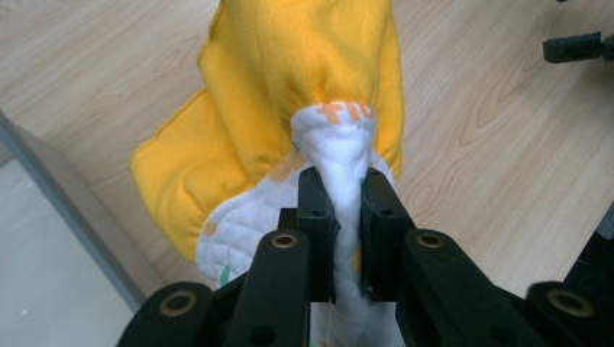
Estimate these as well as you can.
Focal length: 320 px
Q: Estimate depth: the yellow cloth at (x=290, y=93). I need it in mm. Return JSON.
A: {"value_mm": 96}
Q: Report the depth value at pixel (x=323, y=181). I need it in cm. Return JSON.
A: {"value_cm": 9.3}
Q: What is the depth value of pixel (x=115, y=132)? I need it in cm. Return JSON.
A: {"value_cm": 29.5}
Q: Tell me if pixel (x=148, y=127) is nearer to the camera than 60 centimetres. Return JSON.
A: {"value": true}
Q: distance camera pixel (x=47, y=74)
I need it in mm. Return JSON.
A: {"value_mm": 313}
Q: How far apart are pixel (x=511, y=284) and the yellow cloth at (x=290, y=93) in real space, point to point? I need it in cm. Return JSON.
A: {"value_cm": 26.9}
